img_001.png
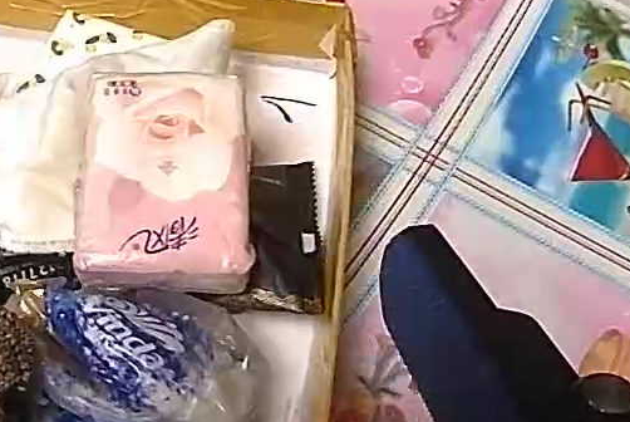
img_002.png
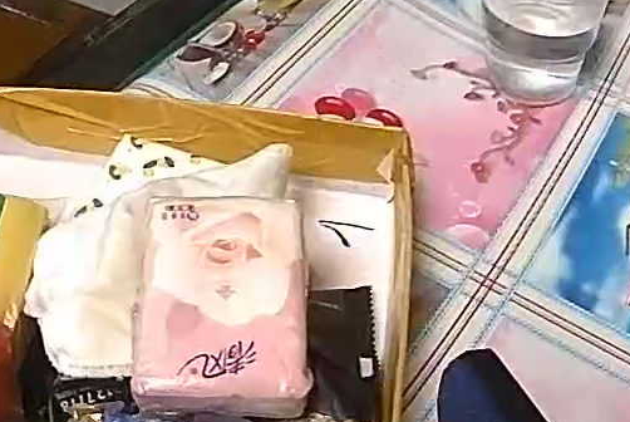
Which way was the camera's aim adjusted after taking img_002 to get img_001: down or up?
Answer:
down
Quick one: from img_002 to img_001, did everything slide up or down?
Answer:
up
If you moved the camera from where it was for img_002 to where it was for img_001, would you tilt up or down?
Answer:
down
